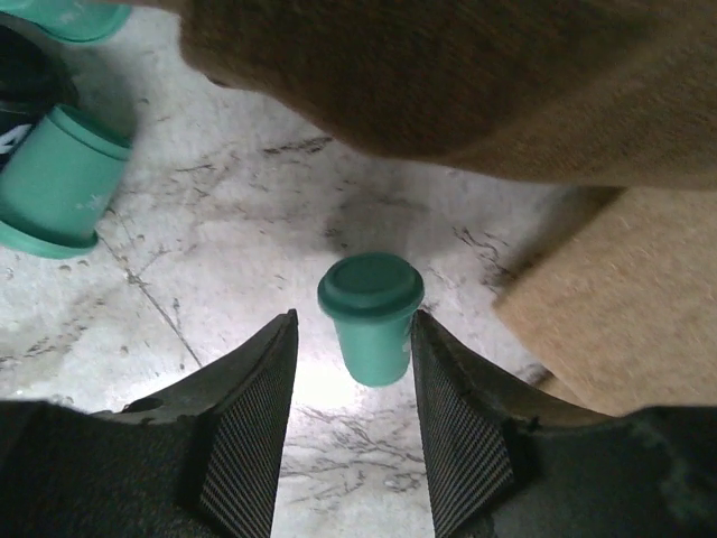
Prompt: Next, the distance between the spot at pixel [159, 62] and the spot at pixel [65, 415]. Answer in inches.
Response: About 5.5 in.

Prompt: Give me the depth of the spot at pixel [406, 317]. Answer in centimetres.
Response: About 14.4 cm.

